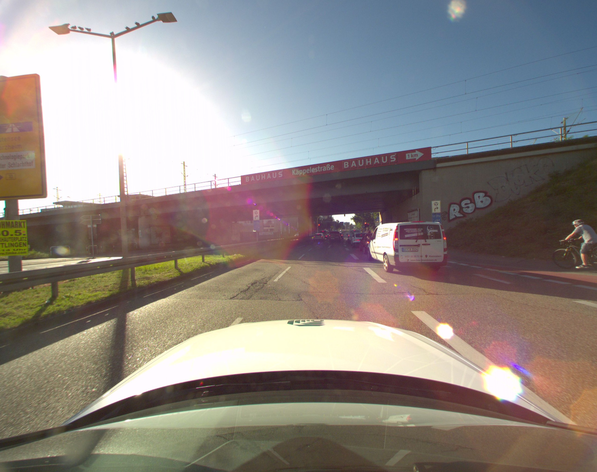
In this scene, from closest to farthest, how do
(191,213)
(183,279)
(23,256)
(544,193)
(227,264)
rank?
(183,279)
(227,264)
(544,193)
(23,256)
(191,213)

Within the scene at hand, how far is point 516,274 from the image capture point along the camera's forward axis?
694 centimetres

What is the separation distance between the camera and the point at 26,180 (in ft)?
18.5

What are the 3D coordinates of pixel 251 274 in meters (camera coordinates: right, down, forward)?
(-1.79, 1.37, 7.82)

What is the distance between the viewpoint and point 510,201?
46.7 ft

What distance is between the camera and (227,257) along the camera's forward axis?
11.9 metres

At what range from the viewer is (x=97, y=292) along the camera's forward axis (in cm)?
509

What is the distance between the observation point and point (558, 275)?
642cm

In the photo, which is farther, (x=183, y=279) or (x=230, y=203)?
(x=230, y=203)

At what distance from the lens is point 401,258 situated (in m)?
7.68

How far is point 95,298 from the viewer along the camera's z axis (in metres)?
4.73

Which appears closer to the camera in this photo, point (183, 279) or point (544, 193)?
point (183, 279)

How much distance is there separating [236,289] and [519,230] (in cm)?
1402

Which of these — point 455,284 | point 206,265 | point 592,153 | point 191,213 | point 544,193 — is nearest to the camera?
point 455,284

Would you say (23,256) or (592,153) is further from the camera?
(23,256)

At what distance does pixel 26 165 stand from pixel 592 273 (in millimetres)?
15794

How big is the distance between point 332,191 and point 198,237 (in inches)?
1216

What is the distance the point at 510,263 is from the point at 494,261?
1.89ft

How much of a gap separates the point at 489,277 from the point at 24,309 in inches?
429

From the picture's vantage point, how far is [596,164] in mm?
12485

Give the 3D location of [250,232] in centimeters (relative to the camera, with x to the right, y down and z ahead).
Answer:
(-1536, -58, 6558)

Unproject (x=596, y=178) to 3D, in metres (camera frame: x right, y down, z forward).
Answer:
(15.28, -2.91, 11.63)

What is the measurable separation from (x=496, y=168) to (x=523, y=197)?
2650mm
